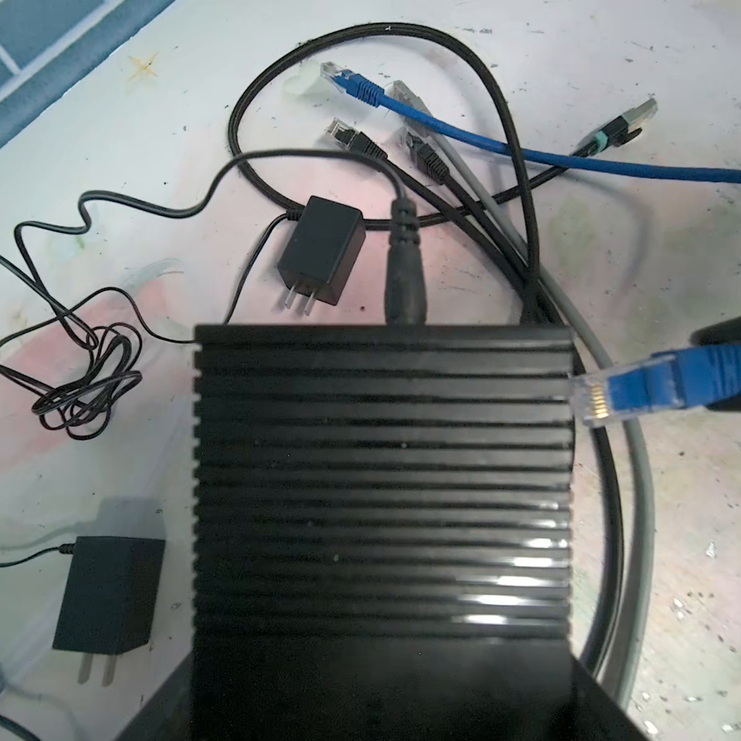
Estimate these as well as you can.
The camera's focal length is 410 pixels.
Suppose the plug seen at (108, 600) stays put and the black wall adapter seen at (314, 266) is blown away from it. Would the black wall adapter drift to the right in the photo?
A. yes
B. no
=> A.
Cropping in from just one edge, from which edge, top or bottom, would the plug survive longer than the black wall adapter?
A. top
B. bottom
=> A.
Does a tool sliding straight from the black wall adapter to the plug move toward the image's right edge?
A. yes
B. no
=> B.
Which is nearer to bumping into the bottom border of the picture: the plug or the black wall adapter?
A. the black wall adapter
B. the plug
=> B.
